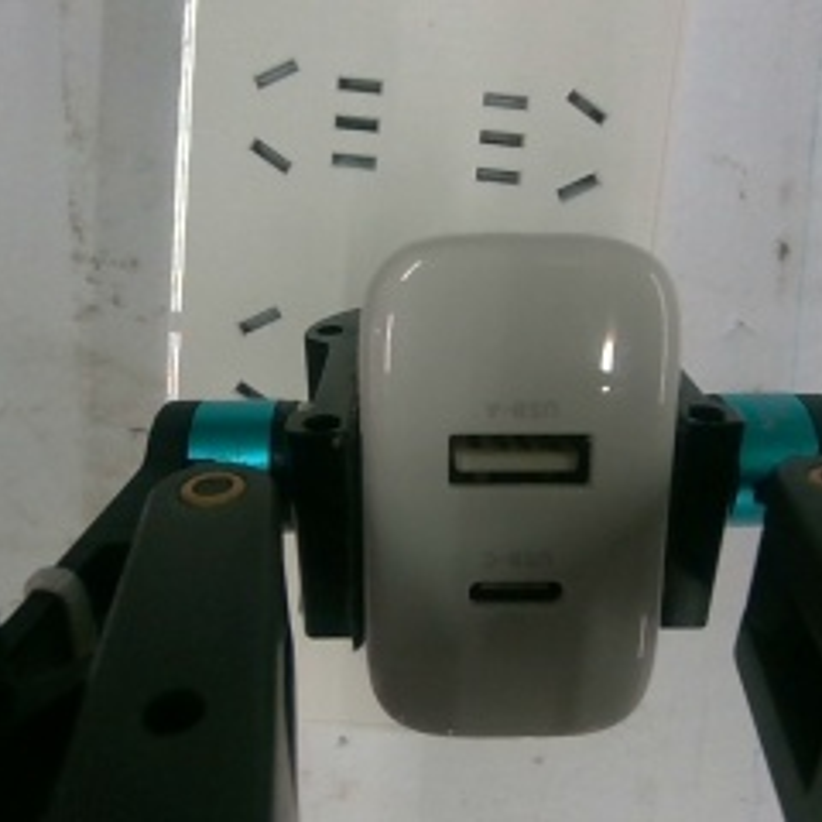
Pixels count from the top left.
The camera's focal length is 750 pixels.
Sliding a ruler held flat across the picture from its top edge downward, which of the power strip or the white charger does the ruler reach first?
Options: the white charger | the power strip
the power strip
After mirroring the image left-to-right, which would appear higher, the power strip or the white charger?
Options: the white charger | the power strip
the power strip
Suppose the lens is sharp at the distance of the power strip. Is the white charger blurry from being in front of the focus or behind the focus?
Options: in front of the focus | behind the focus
in front of the focus
